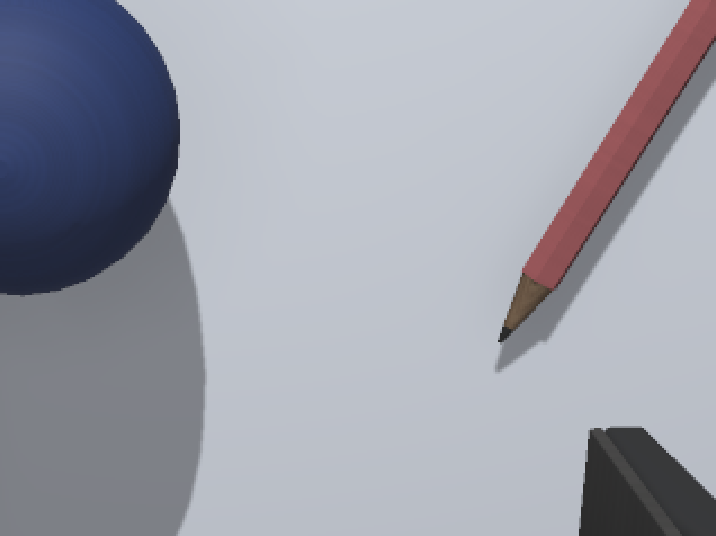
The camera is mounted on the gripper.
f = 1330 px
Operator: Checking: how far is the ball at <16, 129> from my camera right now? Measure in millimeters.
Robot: 236
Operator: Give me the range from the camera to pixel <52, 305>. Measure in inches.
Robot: 12
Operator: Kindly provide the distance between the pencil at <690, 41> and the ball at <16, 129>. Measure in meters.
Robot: 0.15
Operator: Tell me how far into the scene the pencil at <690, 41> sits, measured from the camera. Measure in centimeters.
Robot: 31
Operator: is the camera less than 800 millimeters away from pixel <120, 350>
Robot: yes
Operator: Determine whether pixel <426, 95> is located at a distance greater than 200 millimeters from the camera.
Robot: yes
